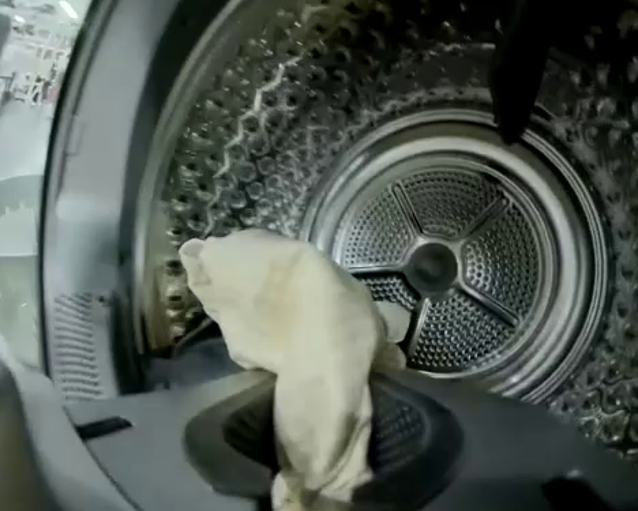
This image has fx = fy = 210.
From where the camera is, is pixel (310, 93) the more distant one compared to pixel (326, 236)? Yes or no? No
How far would I have to move to get from pixel (286, 138) to pixel (484, 372) in a straight line? 529 millimeters
Find the distance between pixel (484, 372) and the camera. 263 millimeters
For this image, determine the depth of pixel (337, 226). 456 millimeters
Which is farther out, pixel (374, 225) or pixel (286, 138)? Pixel (374, 225)
Camera distance of pixel (348, 176)? 414 millimeters
How far are pixel (326, 236) and pixel (337, 226) from each other? 33 millimeters
